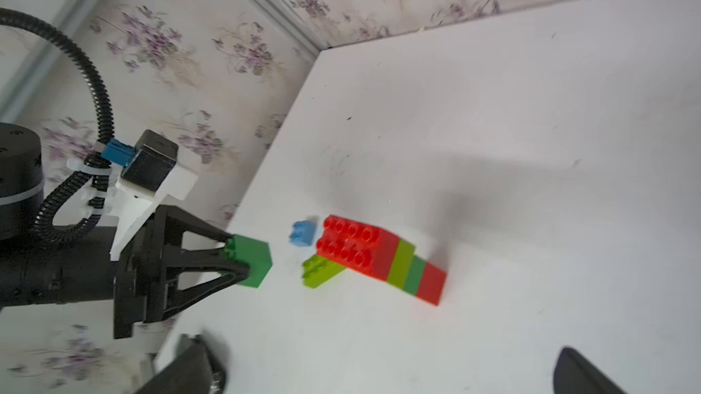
Does the small blue brick near x=303, y=232 miss out on being the less distant of it and the yellow-green block near x=406, y=249 from the lens?
Yes
Does the small blue brick near x=303, y=232 fail to be nearer the camera than the yellow-green block near x=406, y=249?
Yes
I want to add a text label beside the small blue brick near x=303, y=232 on its side facing the gripper. Should it go to the right or left of the small blue brick near x=303, y=232?
Right
